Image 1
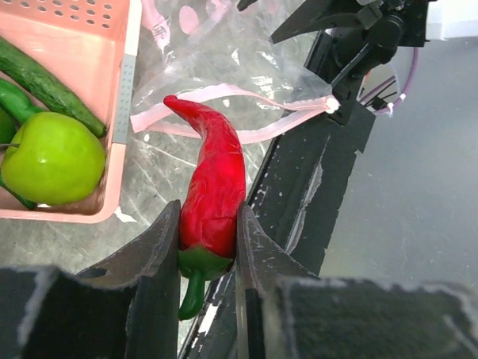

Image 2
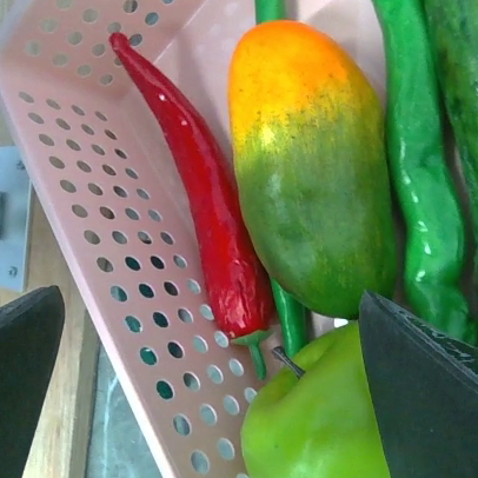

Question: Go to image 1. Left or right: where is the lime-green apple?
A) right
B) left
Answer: B

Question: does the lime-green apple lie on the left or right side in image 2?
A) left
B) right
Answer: B

